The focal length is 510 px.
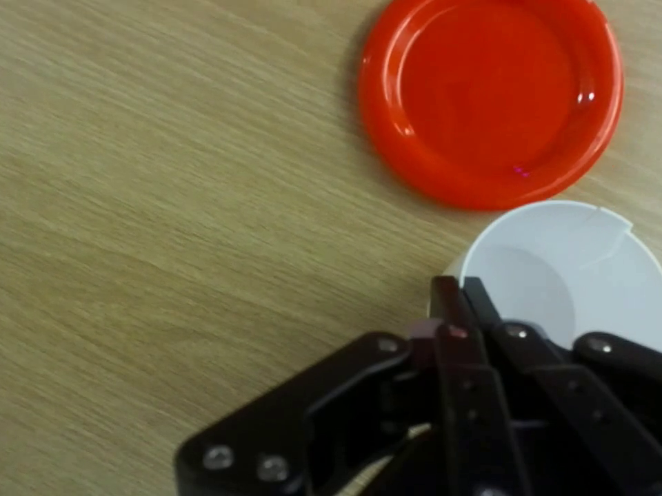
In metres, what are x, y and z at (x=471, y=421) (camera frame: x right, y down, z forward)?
(0.024, 0.030, 0.086)

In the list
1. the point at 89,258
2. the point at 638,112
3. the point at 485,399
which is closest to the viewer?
the point at 485,399

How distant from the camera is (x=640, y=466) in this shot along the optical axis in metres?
0.071

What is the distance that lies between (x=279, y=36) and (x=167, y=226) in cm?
12.1

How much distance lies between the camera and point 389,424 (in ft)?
0.401

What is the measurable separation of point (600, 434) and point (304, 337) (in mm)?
195

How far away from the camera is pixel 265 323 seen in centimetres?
27.0

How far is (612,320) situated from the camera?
0.188 metres

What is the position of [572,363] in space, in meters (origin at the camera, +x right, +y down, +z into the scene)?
(0.056, 0.027, 0.114)

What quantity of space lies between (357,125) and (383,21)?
56mm

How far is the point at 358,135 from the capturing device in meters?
0.272

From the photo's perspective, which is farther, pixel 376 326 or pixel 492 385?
pixel 376 326

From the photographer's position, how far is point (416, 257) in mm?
263

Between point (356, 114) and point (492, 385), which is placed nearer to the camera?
point (492, 385)

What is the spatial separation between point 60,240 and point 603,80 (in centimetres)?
29.9

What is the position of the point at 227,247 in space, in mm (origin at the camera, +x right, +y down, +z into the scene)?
(-55, 0, 275)

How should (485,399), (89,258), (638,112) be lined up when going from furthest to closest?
(89,258) > (638,112) > (485,399)

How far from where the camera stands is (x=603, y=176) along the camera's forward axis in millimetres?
254

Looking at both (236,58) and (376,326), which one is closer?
(376,326)

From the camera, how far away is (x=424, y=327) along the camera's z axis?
14.0cm

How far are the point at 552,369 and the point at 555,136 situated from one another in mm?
189

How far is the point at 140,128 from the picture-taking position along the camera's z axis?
11.29 inches

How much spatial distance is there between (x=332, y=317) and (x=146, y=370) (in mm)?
102
